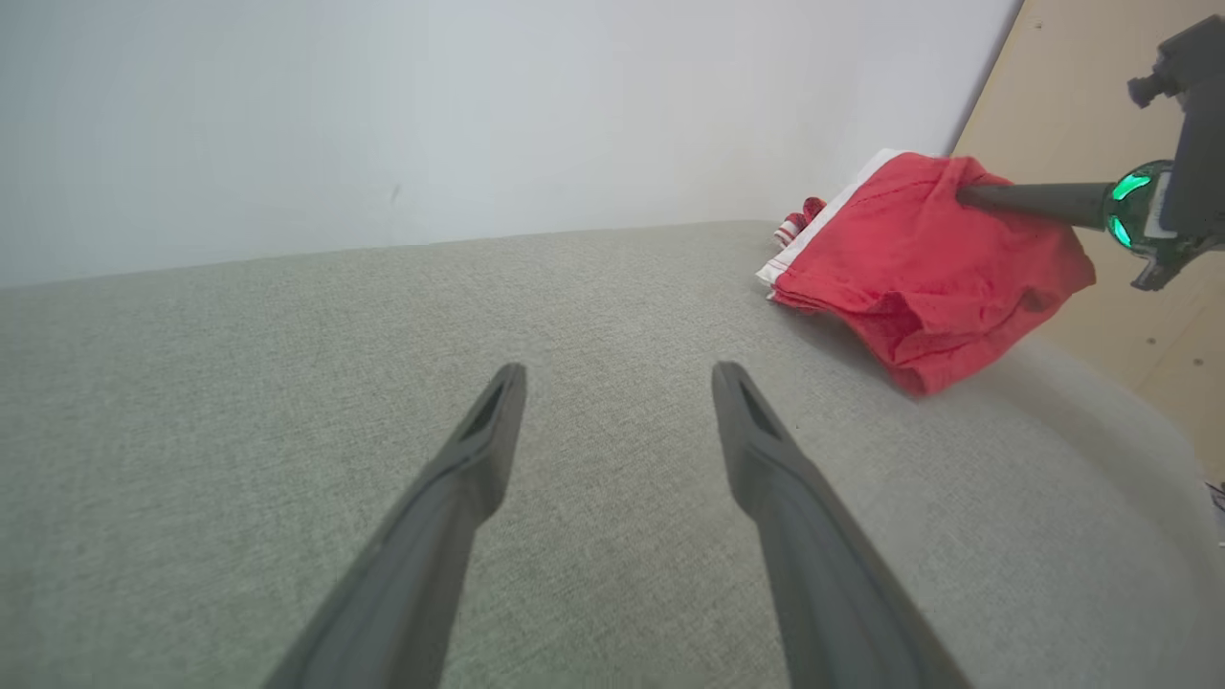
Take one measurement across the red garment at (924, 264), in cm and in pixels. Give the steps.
True span ≈ 13.7 cm
Opposite edges: (844, 205), (1021, 336)
Span in pixels = √((1021 - 844)² + (336 - 205)²) = 220 px
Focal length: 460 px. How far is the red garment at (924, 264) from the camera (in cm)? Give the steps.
Distance from the camera = focal length · true span / span in pixels = 460 · 13.7 / 220 = 28.6 cm
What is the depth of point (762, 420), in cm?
8.8
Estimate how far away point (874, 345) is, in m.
0.270
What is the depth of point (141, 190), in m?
0.338
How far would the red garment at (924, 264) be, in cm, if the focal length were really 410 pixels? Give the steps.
Distance from the camera = focal length · true span / span in pixels = 410 · 13.7 / 220 = 25.5 cm
